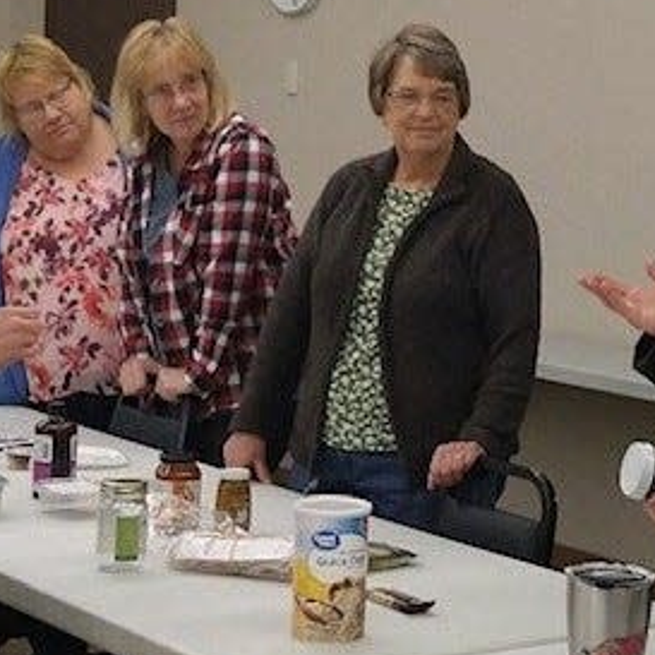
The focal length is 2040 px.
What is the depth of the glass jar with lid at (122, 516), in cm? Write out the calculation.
Edge pixels: (123, 477), (121, 566)
Real size ≈ 12.9 cm
Size in pixels = √((123 − 121)² + (566 − 477)²) = 89 px
Distance from the camera = focal length × real size / size in pixels = 2040 × 12.9 / 89 = 295.7 cm
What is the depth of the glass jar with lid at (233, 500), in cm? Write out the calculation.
Edge pixels: (234, 468), (232, 532)
Real size ≈ 9.7 cm
Size in pixels = √((234 − 232)² + (532 − 468)²) = 64 px
Distance from the camera = focal length × real size / size in pixels = 2040 × 9.7 / 64 = 309.2 cm
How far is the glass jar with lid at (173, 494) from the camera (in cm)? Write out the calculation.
Edge pixels: (177, 452), (173, 536)
Real size ≈ 12.9 cm
Size in pixels = √((177 − 173)² + (536 − 452)²) = 84 px
Distance from the camera = focal length × real size / size in pixels = 2040 × 12.9 / 84 = 313.3 cm
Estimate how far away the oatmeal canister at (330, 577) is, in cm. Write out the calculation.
Edge pixels: (333, 494), (325, 643)
Real size ≈ 17.9 cm
Size in pixels = √((333 − 325)² + (643 − 494)²) = 149 px
Distance from the camera = focal length × real size / size in pixels = 2040 × 17.9 / 149 = 245.1 cm
